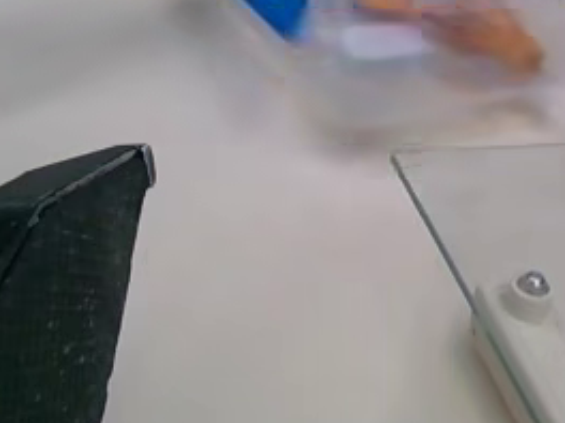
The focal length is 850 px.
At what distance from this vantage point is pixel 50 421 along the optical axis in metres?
0.08

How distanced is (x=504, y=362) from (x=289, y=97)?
7.14 inches

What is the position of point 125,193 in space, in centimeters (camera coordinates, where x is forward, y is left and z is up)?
(9.6, 1.7, 0.2)

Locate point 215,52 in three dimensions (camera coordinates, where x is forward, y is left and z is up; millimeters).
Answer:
(415, 32, 78)

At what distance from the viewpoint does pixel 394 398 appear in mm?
235

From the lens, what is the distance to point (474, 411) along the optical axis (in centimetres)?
22.9

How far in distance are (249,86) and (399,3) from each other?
0.08 meters

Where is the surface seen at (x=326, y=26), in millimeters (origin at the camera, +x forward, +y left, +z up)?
(347, -18, 77)

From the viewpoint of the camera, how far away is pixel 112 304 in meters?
0.09

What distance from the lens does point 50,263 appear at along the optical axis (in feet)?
0.26

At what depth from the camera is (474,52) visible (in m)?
0.37

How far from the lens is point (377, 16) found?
0.34 metres

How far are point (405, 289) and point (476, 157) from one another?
0.313 feet

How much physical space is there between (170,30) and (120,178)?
350mm

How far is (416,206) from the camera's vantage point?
12.43 inches

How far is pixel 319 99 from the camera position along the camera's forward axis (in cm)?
37.9
